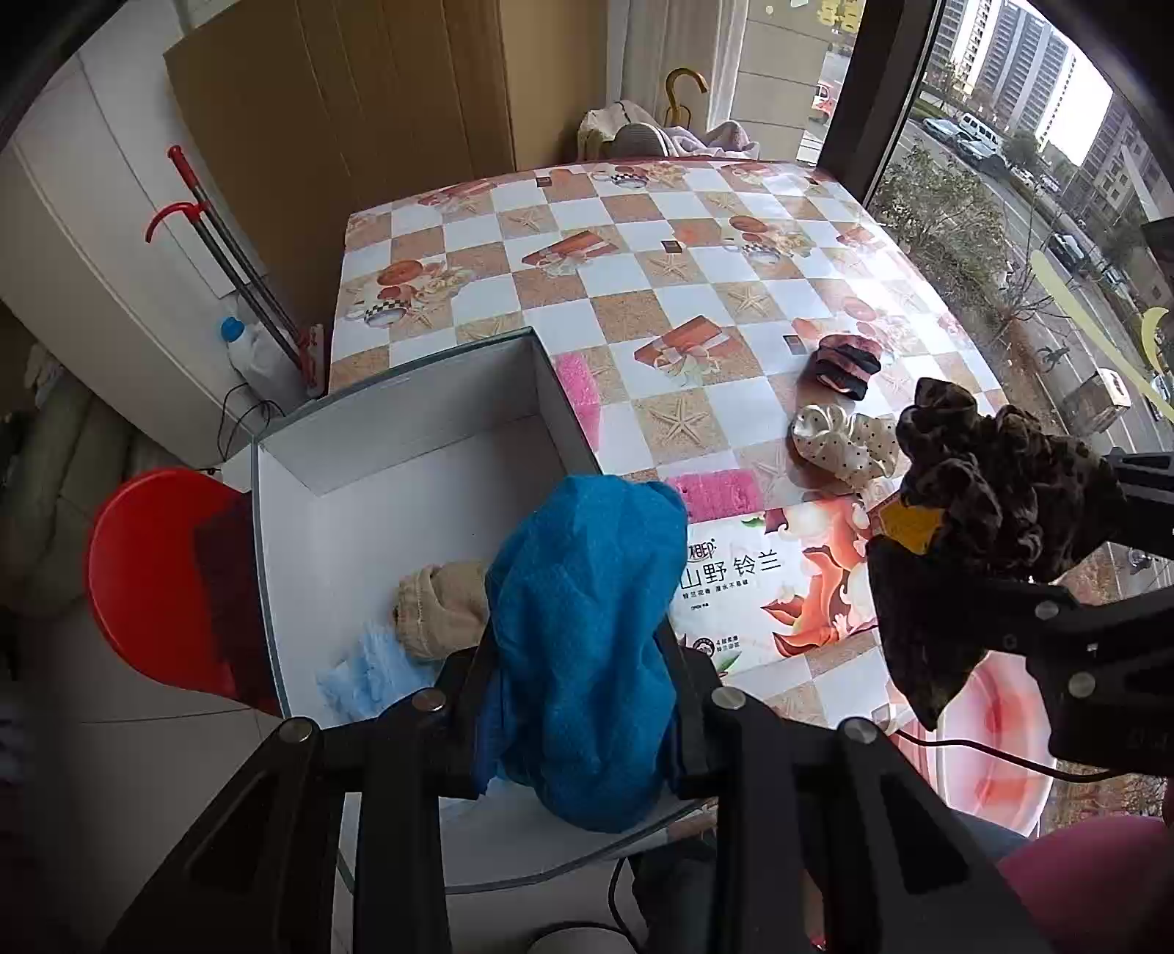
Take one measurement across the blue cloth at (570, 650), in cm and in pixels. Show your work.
Actual span ≈ 3.2 cm
Edge pixels: (498, 645), (663, 658)
Span in pixels = √((663 − 498)² + (658 − 645)²) = 166 px
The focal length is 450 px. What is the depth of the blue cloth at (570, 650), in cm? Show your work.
Depth = focal length × actual span ÷ span in pixels = 450 × 3.2 ÷ 166 = 8.7 cm
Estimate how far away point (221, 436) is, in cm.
85.0
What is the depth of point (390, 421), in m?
0.295
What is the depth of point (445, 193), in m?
0.478
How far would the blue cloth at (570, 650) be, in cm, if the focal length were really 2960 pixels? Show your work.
Depth = focal length × actual span ÷ span in pixels = 2960 × 3.2 ÷ 166 = 57.1 cm
